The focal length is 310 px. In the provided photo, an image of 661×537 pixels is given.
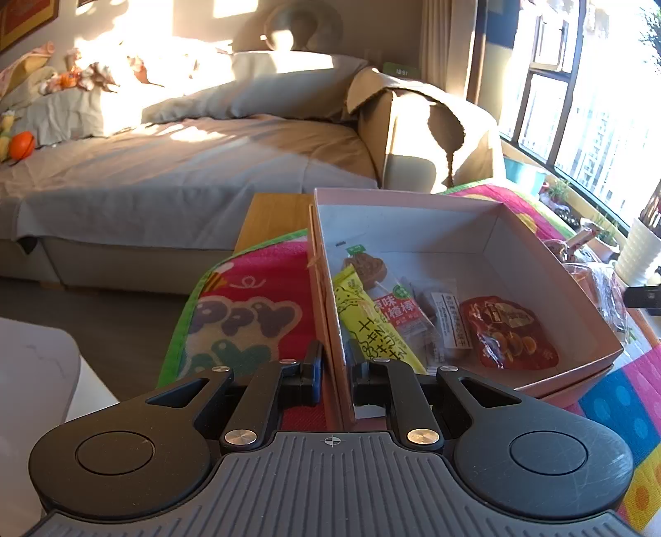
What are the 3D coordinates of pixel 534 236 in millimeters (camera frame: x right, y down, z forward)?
(181, -34, 231)

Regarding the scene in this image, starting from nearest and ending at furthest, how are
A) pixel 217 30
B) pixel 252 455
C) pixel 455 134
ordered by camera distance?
pixel 252 455 < pixel 455 134 < pixel 217 30

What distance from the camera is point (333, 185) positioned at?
2.200ft

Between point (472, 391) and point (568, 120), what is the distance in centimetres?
313.9

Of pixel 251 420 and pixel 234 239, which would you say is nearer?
pixel 251 420

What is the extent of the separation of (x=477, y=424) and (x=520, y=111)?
144.46 inches

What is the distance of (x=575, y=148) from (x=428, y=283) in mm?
2884

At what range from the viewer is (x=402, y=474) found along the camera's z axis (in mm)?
48

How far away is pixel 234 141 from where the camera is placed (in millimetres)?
769

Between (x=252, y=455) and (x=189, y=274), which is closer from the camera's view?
(x=252, y=455)

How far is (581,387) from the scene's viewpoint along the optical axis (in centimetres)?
13.4

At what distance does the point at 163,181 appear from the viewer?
0.632 metres

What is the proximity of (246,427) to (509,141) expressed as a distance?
3746mm

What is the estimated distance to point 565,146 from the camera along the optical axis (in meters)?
2.043

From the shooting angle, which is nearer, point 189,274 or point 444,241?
point 444,241

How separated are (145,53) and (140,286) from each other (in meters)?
0.952

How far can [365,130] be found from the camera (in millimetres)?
818

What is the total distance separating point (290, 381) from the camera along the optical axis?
0.296ft

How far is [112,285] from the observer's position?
2.660ft

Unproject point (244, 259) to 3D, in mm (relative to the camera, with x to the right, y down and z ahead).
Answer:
(-78, -14, 274)

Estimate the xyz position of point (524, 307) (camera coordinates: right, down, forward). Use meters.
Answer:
(0.175, 0.030, 0.241)

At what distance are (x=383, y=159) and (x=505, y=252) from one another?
1.465ft

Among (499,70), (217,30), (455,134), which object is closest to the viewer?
(455,134)
